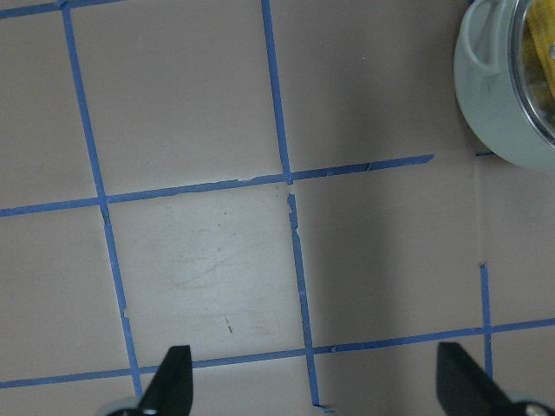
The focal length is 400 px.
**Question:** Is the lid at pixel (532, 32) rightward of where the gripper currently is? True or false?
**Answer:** True

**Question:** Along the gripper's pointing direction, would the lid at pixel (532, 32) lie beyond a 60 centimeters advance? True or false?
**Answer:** False

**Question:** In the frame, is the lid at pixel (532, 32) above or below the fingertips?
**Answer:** Above

